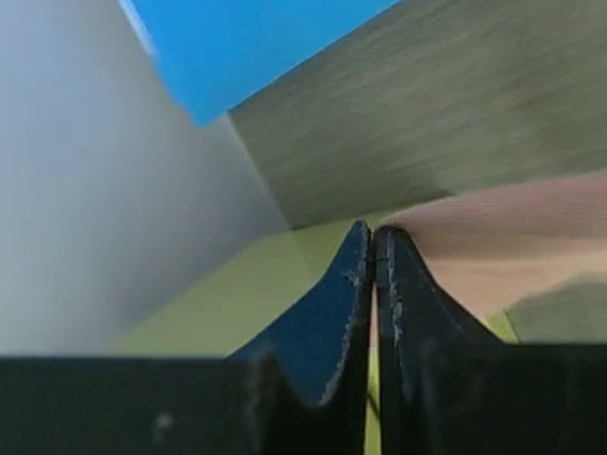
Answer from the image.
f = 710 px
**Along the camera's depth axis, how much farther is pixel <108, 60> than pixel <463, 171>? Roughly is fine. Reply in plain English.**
I'd say 12 cm.

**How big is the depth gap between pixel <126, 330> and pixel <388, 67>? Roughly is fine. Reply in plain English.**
Something like 10 cm.

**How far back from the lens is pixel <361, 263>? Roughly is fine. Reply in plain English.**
12 cm, roughly.

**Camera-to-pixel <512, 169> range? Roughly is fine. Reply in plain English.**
Pixel <512, 169> sits about 29 cm away.

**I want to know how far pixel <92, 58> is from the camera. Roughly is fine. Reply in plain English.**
Looks like 43 cm.

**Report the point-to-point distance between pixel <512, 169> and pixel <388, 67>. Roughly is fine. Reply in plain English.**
Close to 7 cm.

